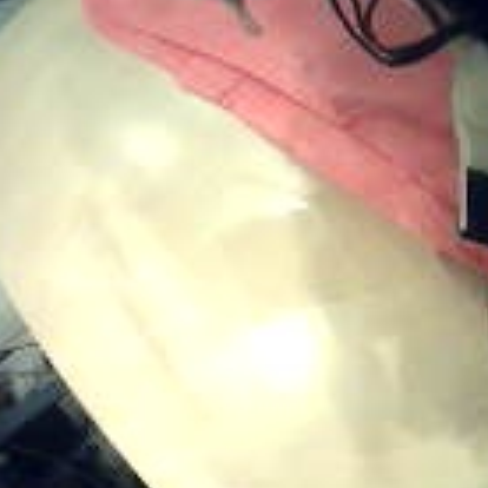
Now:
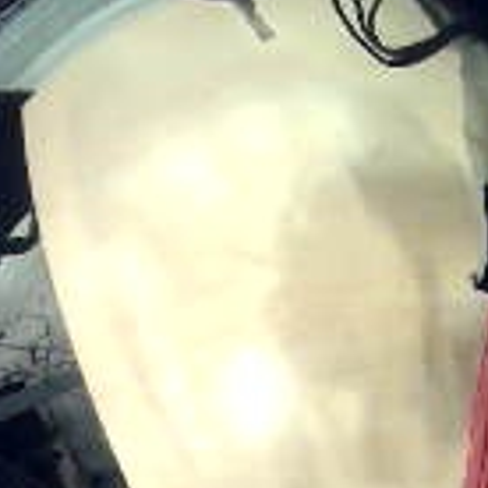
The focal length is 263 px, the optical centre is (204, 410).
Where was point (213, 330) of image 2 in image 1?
[74, 213]
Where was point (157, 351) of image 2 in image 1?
[49, 258]
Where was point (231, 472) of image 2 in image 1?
[139, 343]
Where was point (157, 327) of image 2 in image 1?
[43, 238]
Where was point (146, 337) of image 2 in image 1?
[40, 251]
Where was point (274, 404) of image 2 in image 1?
[137, 248]
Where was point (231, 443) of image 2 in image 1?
[125, 311]
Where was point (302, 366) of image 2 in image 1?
[142, 197]
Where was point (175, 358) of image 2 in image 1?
[60, 256]
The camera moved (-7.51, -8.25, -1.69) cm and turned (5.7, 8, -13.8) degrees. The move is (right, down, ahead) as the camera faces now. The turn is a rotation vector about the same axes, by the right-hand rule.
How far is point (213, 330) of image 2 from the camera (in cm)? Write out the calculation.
In image 1: (74, 213)
Lens distortion: too large to triangulate
Depth ≈ 15.0 cm
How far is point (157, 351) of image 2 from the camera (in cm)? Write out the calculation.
In image 1: (49, 258)
Lens distortion: too large to triangulate
Depth ≈ 17.1 cm
